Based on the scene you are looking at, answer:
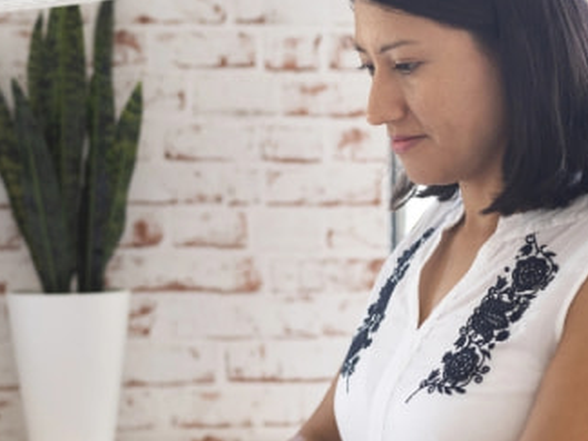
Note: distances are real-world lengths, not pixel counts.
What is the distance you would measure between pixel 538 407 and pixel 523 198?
28 centimetres

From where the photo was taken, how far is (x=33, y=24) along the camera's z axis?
2.91 metres

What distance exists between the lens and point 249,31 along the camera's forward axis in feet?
9.72

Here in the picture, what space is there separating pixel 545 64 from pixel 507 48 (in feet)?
0.15

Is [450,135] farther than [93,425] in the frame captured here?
No

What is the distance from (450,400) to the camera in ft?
5.06

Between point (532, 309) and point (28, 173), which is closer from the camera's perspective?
point (532, 309)

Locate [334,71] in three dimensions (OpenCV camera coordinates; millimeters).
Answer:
(84, -307, 2974)

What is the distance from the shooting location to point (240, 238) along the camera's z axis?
9.78 feet

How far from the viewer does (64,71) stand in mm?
2804

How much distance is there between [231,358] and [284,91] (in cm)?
57

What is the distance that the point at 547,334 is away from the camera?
1.51m

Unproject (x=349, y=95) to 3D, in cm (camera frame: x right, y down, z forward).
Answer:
(11, -26, 298)

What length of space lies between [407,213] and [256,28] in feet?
1.80

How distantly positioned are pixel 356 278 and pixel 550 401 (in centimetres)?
158

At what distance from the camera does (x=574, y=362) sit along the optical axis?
142cm

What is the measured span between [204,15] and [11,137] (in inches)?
18.5

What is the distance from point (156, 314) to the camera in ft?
9.78

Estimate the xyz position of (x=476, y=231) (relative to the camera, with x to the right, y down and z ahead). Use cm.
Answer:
(22, 1, 176)

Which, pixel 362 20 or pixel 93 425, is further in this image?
pixel 93 425

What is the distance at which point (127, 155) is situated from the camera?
9.18ft
